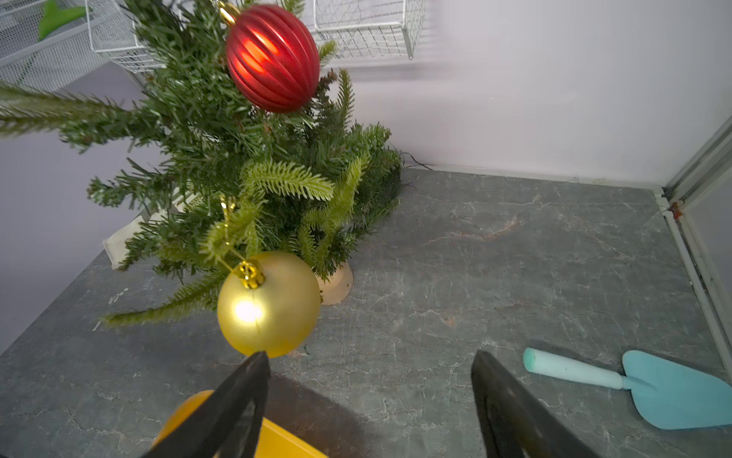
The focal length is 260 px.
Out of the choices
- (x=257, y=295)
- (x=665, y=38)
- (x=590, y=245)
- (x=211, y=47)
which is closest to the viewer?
(x=257, y=295)

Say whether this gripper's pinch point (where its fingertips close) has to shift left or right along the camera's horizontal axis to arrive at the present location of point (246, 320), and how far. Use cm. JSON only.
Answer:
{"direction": "left", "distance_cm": 6.3}

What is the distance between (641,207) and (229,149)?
0.64m

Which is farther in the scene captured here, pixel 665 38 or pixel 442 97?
pixel 442 97

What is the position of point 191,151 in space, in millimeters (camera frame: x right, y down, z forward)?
(-145, -54, 210)

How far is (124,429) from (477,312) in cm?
53.7

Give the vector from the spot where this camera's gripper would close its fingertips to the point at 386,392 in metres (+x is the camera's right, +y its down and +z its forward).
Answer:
(0.024, 0.161, 0.248)

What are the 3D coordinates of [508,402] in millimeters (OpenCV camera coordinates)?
(38, 46, 70)

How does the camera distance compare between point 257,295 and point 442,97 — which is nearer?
point 257,295

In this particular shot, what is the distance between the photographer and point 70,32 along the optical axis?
463 mm

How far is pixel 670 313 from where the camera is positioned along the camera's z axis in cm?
34.5

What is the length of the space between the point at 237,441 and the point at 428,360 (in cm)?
32.5

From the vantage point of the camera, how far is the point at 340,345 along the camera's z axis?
15.25 inches

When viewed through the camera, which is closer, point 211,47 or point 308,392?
point 211,47

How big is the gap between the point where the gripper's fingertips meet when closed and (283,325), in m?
0.06

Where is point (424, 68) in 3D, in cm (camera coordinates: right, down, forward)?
(10.0, -25.4, 45.4)

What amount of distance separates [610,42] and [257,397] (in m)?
0.52

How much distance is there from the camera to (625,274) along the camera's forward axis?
0.38 metres

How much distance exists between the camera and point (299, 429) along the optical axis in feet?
1.10

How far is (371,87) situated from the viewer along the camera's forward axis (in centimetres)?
51.5

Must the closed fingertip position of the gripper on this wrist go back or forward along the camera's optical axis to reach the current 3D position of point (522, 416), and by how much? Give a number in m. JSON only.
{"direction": "back", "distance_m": 0.031}

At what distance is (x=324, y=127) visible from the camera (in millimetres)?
275

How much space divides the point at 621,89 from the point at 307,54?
0.46m

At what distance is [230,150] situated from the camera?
22.7 cm

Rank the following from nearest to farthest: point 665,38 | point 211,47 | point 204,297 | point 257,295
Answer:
point 257,295 → point 211,47 → point 204,297 → point 665,38

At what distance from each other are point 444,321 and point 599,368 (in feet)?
0.60

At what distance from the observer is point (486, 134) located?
495mm
